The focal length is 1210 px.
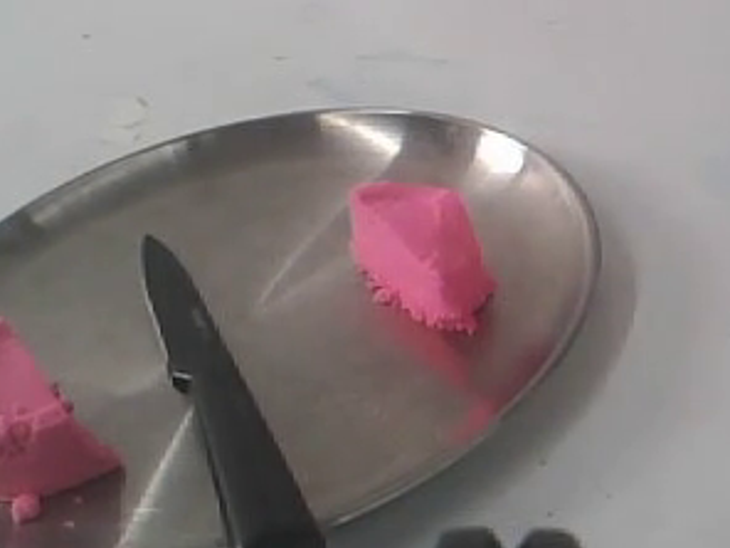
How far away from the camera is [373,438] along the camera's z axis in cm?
38.7

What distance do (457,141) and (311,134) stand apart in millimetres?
76

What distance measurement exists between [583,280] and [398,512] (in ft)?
0.356

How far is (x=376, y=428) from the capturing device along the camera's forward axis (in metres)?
0.389

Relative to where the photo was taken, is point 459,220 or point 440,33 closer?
point 459,220

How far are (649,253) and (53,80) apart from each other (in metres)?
0.394

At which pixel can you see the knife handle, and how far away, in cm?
[260,499], 33.4 cm

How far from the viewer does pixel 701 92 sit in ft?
1.709

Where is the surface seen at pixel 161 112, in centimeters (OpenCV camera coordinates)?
(-10.2, -8.2, 63.3)

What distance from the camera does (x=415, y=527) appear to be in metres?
0.350

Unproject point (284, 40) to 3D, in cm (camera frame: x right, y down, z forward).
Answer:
(-4.3, -12.7, 67.6)

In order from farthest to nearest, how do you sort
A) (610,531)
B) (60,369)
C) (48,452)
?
(60,369) → (48,452) → (610,531)

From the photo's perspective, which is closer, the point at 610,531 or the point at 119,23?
the point at 610,531

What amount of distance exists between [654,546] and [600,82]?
0.282 m

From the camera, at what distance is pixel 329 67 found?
633 millimetres

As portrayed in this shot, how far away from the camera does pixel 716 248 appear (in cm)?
42.7

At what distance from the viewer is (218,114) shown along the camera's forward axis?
2.019 feet

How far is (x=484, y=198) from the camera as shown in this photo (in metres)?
0.487
